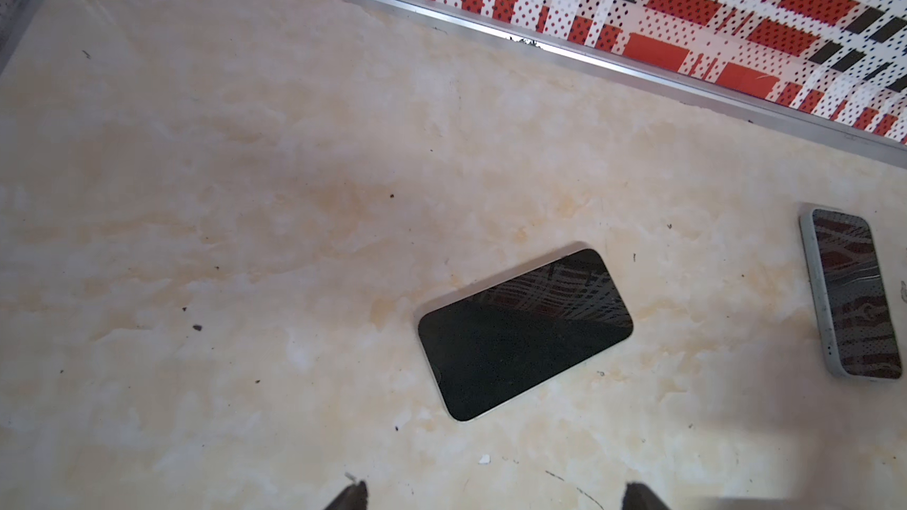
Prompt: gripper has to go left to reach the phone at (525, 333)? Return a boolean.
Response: false

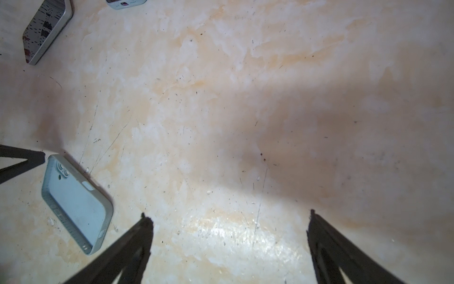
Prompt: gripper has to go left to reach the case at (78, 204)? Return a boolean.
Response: true

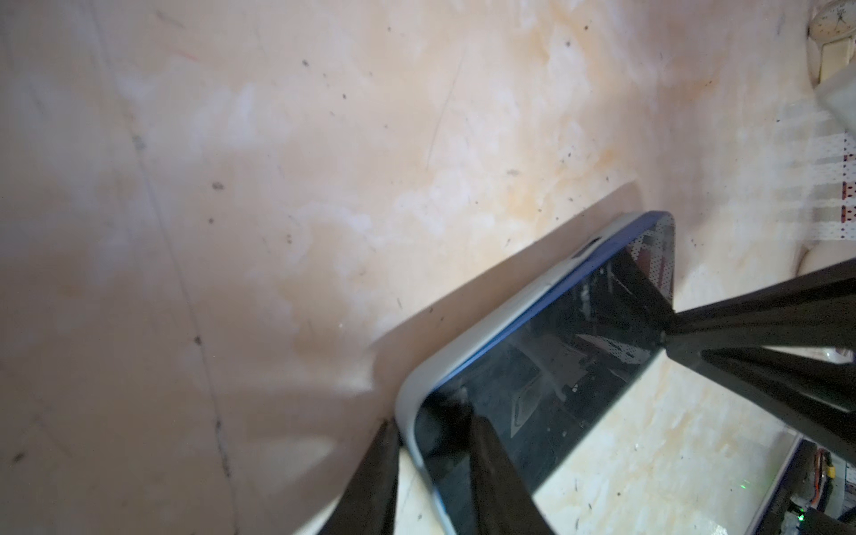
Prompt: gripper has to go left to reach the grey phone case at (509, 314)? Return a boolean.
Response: false

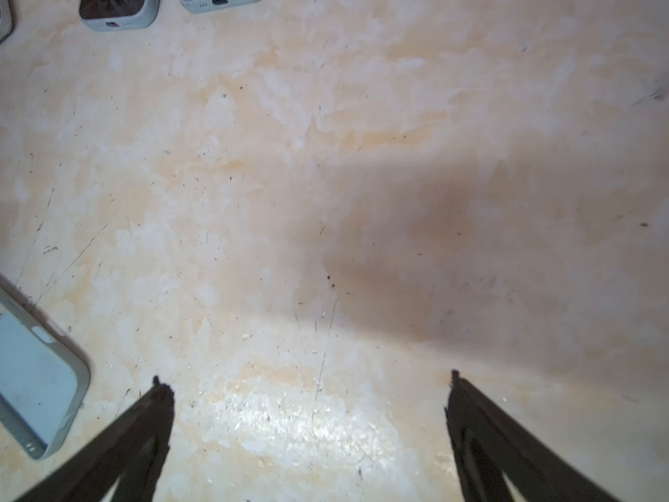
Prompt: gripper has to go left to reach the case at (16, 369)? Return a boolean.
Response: true

